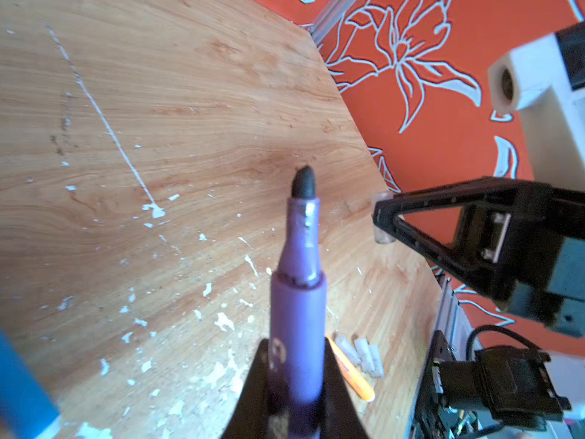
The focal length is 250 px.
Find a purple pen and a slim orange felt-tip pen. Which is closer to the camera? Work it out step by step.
Purple pen: pixel (298, 282), depth ≈ 6.0 cm
Slim orange felt-tip pen: pixel (354, 378), depth ≈ 27.6 cm
Depths: 6.0 < 27.6
Closer: purple pen
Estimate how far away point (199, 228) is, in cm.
23.3
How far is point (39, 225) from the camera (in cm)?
15.9
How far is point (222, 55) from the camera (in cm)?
35.9
